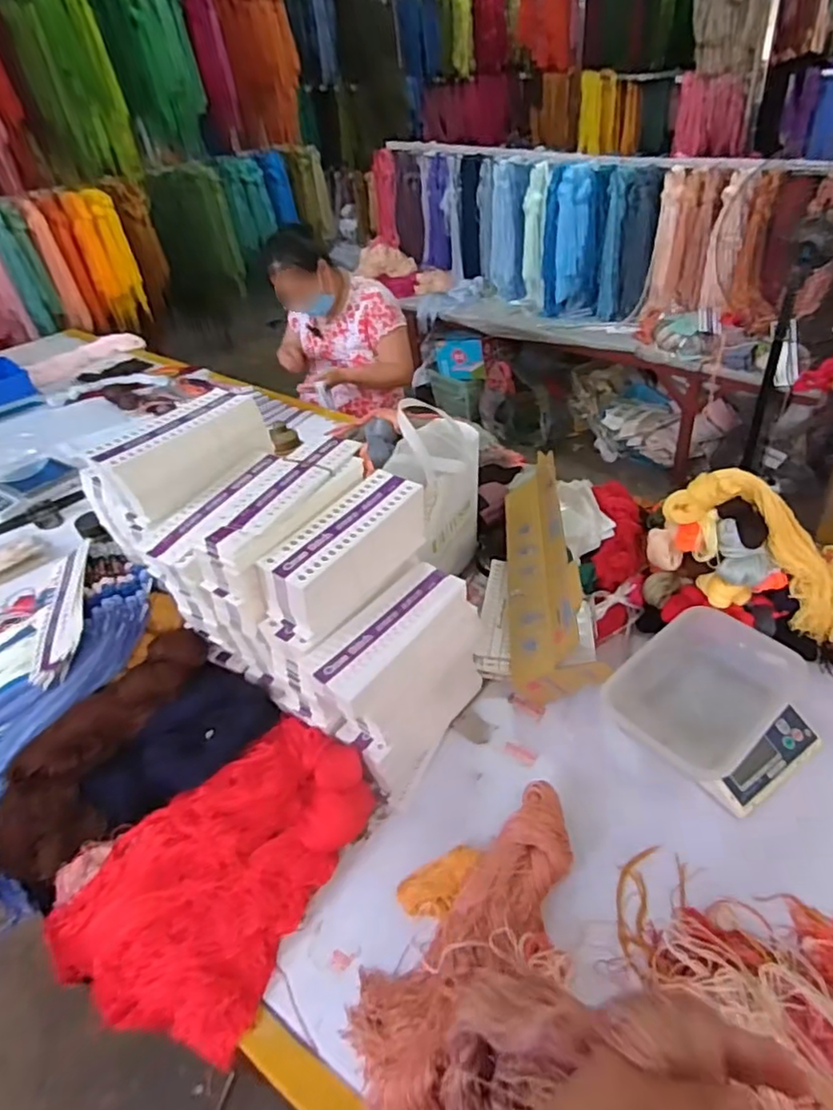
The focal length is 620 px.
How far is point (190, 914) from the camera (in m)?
0.765
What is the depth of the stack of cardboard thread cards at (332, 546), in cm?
87.4
